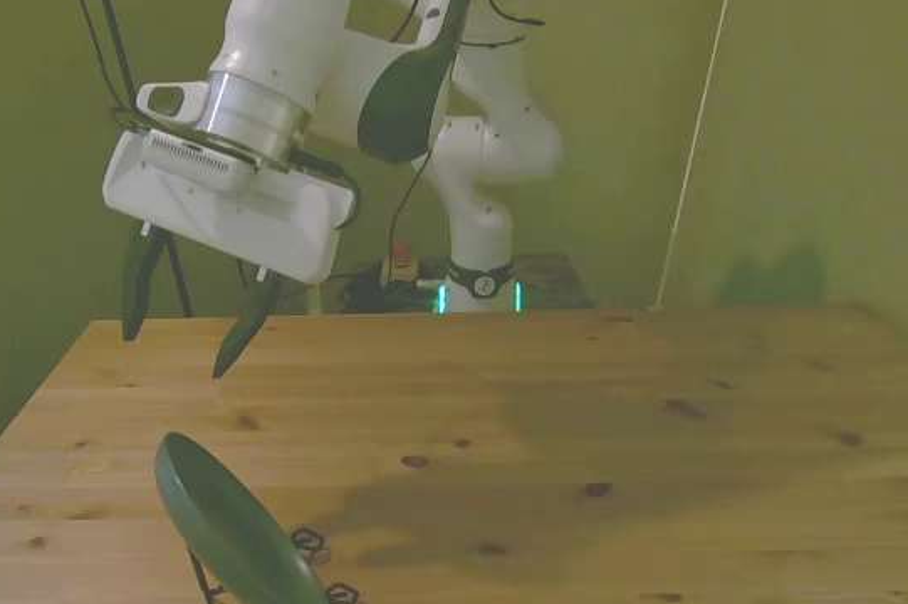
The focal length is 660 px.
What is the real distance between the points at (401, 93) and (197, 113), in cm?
16.6
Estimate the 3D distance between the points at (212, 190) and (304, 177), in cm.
7.6
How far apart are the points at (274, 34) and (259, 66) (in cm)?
2.5
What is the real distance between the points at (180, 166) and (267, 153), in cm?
7.9
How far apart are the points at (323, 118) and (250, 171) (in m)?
0.110
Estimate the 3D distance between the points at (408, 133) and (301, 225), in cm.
13.6
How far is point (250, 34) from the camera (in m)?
0.482
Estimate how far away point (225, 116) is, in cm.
48.6
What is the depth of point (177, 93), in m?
0.503
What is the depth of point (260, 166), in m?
0.509
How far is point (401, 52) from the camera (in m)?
0.554
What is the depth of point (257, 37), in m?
0.482
